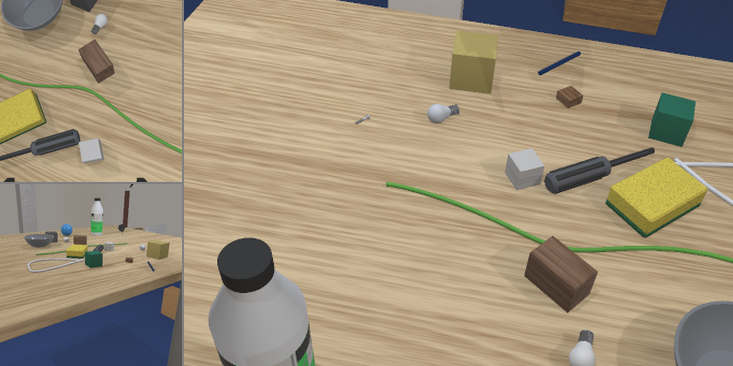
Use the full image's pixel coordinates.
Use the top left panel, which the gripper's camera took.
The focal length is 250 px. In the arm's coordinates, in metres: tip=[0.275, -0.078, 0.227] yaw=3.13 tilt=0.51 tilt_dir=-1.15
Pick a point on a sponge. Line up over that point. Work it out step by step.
Sponge: at (13, 117)
Where the gripper would land: (113, 181)
Error right in the image ≈ -0.148 m
Error up in the image ≈ 0.095 m
Image right, in the arm's axes = (cos(yaw), sin(yaw)) = (cos(3.13), sin(3.13)) = (-1.000, 0.012)
Image up, in the arm's axes = (-sin(yaw), cos(yaw)) = (-0.012, -1.000)
Move = error right × image right + error up × image up = -0.148 × (-1.000, 0.012) + 0.095 × (-0.012, -1.000) = (0.147, -0.097) m
New position = tip + move = (0.275, -0.078) + (0.147, -0.097) = (0.422, -0.175) m
Distance to move = √(0.147² + (-0.097)²) = 0.176 m
Lined up before the move (within 0.02 m)? 0.176 ≥ 0.02, so no
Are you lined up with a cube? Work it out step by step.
Cube: at (91, 151)
Where the gripper would land: (113, 181)
Error right in the image ≈ -0.026 m
Error up in the image ≈ 0.040 m
Image right, in the arm's axes = (cos(yaw), sin(yaw)) = (cos(3.13), sin(3.13)) = (-1.000, 0.012)
Image up, in the arm's axes = (-sin(yaw), cos(yaw)) = (-0.012, -1.000)
Move = error right × image right + error up × image up = -0.026 × (-1.000, 0.012) + 0.040 × (-0.012, -1.000) = (0.026, -0.040) m
New position = tip + move = (0.275, -0.078) + (0.026, -0.040) = (0.301, -0.118) m
Distance to move = √(0.026² + (-0.040)²) = 0.048 m
Lined up (within 0.02 m)? 0.048 ≥ 0.02, so no
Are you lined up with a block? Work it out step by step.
Block: at (97, 61)
Where the gripper would land: (113, 181)
Error right in the image ≈ -0.014 m
Error up in the image ≈ 0.173 m
Image right, in the arm's axes = (cos(yaw), sin(yaw)) = (cos(3.13), sin(3.13)) = (-1.000, 0.012)
Image up, in the arm's axes = (-sin(yaw), cos(yaw)) = (-0.012, -1.000)
Move = error right × image right + error up × image up = -0.014 × (-1.000, 0.012) + 0.173 × (-0.012, -1.000) = (0.012, -0.173) m
New position = tip + move = (0.275, -0.078) + (0.012, -0.173) = (0.287, -0.251) m
Distance to move = √(0.012² + (-0.173)²) = 0.173 m
Lined up (within 0.02 m)? 0.173 ≥ 0.02, so no
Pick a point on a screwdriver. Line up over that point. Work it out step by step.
Screwdriver: at (47, 144)
Where the gripper would land: (113, 181)
Error right in the image ≈ -0.094 m
Error up in the image ≈ 0.051 m
Image right, in the arm's axes = (cos(yaw), sin(yaw)) = (cos(3.13), sin(3.13)) = (-1.000, 0.012)
Image up, in the arm's axes = (-sin(yaw), cos(yaw)) = (-0.012, -1.000)
Move = error right × image right + error up × image up = -0.094 × (-1.000, 0.012) + 0.051 × (-0.012, -1.000) = (0.093, -0.052) m
New position = tip + move = (0.275, -0.078) + (0.093, -0.052) = (0.368, -0.130) m
Distance to move = √(0.093² + (-0.052)²) = 0.107 m
Lined up before the move (within 0.02 m)? 0.107 ≥ 0.02, so no
